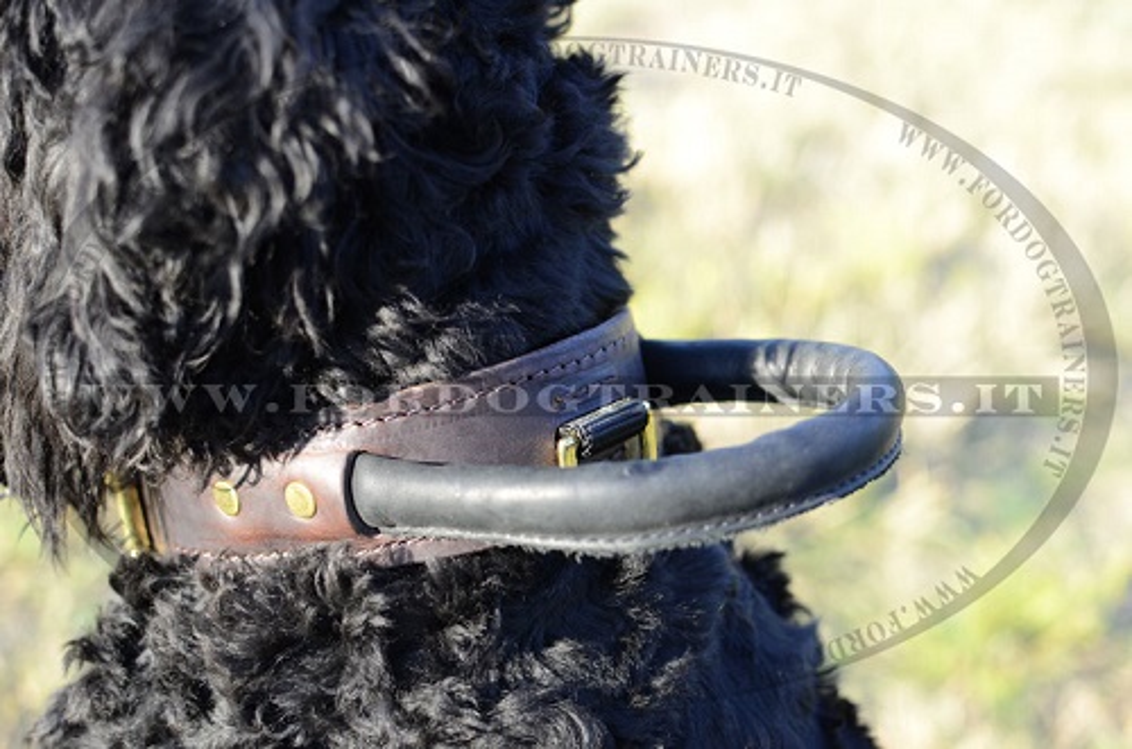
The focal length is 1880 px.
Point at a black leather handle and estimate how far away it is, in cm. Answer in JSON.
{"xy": [669, 480], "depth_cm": 45.3}
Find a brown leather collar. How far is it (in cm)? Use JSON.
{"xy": [390, 428], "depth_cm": 48.2}
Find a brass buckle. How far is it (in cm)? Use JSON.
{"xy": [610, 435], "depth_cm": 49.8}
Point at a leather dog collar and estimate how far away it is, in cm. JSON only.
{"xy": [539, 428], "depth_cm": 49.0}
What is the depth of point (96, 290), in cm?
46.3
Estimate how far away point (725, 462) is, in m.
0.455
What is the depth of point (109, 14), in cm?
45.2
